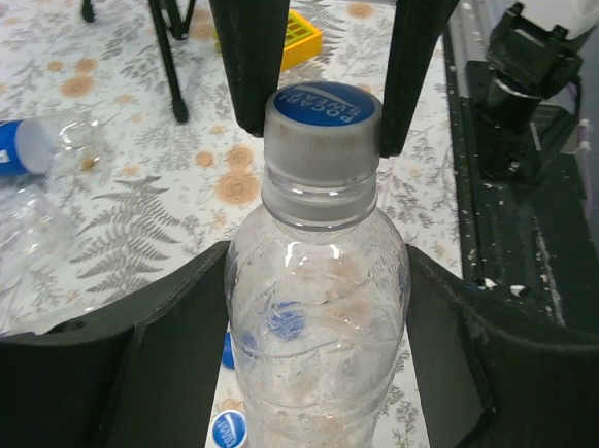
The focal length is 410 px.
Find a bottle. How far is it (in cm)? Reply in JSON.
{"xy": [317, 268], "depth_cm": 11.0}
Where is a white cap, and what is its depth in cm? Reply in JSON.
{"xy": [322, 133], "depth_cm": 8.9}
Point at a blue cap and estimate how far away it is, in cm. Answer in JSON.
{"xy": [230, 426], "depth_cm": 30.3}
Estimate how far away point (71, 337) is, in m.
0.066
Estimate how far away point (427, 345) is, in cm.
10.8
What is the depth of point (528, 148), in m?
0.474
